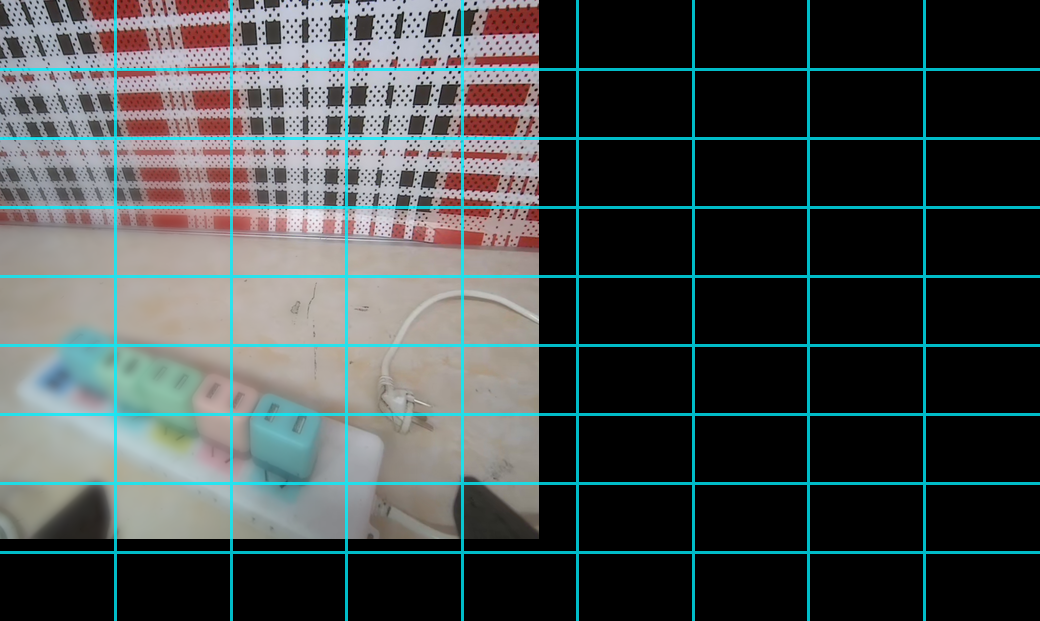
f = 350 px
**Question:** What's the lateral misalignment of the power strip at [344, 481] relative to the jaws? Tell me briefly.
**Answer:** Something like 4.5 cm to the right.

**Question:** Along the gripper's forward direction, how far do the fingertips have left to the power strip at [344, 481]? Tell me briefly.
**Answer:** Looks like 9.1 cm.

